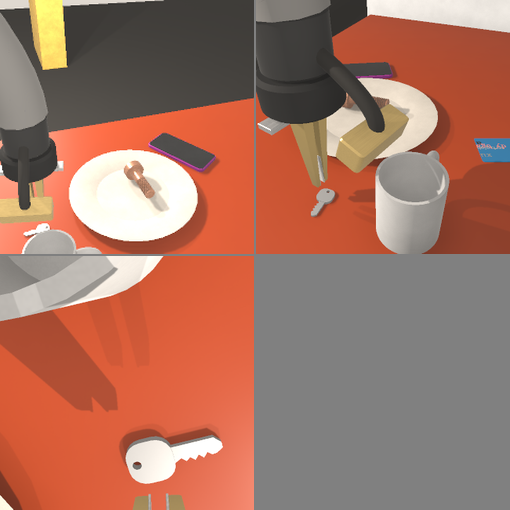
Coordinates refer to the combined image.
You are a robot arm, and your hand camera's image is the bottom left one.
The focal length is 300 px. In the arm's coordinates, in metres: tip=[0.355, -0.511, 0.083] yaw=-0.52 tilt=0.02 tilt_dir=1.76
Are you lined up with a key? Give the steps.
Key: at (165, 455)
Spot straight below the gripper: (158, 466)
Offset right in the picture ≈ 0.003 m
Offset up in the picture ≈ 0.005 m
Picture right, in the arm's axes = (cos(yaw), sin(yaw)) = (cos(-0.52), sin(-0.52)) = (0.868, -0.497)
Picture up, in the arm's axes = (-sin(yaw), cos(yaw)) = (0.497, 0.868)
Move = offset right * picture right + offset up * picture up = 0.003 * (0.868, -0.497) + 0.005 * (0.497, 0.868) = (0.005, 0.003) m
Goal = tip + move = (0.355, -0.511) + (0.005, 0.003) = (0.360, -0.508) m
Distance to move = sqrt(0.005^2 + 0.003^2) = 0.006 m
Lined up (within 0.02 m)? 0.006 < 0.02, so yes
